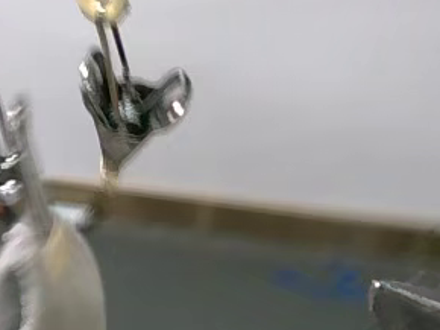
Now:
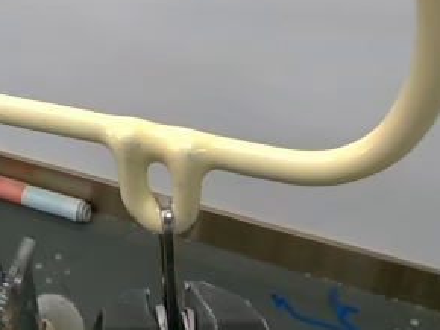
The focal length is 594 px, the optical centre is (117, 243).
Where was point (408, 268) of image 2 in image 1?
[402, 226]
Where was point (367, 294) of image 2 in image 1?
[367, 258]
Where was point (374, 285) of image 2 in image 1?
[372, 248]
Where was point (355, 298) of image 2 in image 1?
[356, 264]
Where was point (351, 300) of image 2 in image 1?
[352, 266]
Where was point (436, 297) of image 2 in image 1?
[433, 251]
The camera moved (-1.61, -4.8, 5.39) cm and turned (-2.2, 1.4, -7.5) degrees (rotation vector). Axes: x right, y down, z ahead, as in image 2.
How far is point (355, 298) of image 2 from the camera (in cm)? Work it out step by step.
Match in image 1: (356, 264)
Lens distortion: small
Without the rotation = (356, 264) rotated by (2.2, -1.4, 7.5) degrees = (336, 271)
Shift in y = 271 - 298 = -27 px
Pixels from centre = 271 - 243 = 28 px
Depth = (focal length * move down - pixels from centre * move ahead) / shift = (594 * (-4.8) - 28 * 5.39) / (-27) = (-2851.2 - 150.92) / (-27) = -3002.12 / (-27) = 111.2 cm
